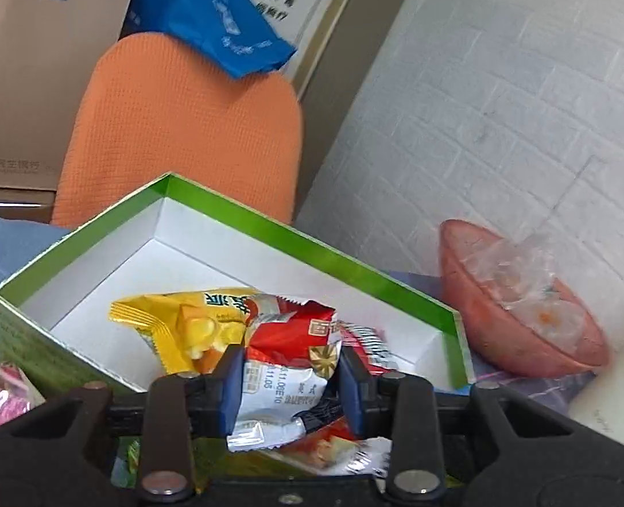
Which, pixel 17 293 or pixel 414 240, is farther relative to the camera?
pixel 414 240

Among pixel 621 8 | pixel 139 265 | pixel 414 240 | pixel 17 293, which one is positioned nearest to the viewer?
pixel 17 293

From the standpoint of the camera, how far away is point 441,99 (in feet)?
2.512

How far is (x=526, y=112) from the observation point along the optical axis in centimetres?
60.8

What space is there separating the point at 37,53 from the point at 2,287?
508mm

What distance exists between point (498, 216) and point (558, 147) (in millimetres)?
150

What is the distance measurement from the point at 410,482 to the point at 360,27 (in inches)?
39.56

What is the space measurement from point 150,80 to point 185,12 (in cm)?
10.6

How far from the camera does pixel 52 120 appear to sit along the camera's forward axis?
0.544 m

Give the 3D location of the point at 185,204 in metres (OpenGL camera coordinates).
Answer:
(-0.105, 0.041, -0.343)

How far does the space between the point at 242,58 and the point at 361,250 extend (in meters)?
0.496

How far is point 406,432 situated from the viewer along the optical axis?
0.075 m

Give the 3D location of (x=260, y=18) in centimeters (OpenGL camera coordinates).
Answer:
(-9.1, 43.5, -70.1)

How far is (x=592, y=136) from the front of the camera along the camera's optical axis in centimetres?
50.8

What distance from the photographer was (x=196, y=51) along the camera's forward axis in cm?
53.1

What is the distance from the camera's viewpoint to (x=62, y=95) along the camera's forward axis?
0.535 m

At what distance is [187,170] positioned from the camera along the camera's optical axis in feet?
1.891

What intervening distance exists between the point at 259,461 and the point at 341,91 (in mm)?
951

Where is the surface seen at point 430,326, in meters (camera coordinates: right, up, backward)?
(0.102, -0.063, -0.353)

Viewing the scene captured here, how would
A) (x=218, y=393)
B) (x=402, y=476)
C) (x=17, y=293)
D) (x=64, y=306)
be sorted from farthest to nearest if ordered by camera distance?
(x=64, y=306) > (x=17, y=293) > (x=218, y=393) > (x=402, y=476)

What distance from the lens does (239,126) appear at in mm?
599

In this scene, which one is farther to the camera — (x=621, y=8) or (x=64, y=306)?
(x=621, y=8)
